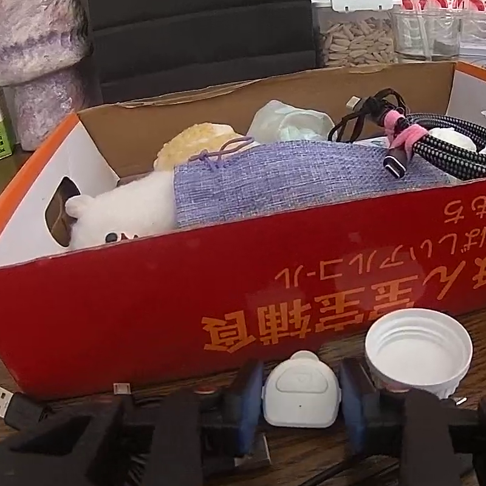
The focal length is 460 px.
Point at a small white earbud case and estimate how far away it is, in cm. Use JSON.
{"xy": [301, 396], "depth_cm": 12.4}
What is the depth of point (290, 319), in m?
0.173
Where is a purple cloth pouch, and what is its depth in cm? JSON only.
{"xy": [282, 180], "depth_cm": 21.7}
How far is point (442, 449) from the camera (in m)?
0.074
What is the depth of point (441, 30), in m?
0.515
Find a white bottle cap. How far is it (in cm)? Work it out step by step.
Position in the image: (419, 350)
Endpoints: (364, 343), (472, 359)
Apparent size = sqrt((472 - 364)^2 + (359 - 343)^2) = 109 px
True size ≈ 3.9 cm
Distance = focal length * true size / apparent size = 460 * 3.9 / 109 = 16.5 cm
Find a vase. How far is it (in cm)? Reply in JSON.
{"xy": [33, 34], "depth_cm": 40.3}
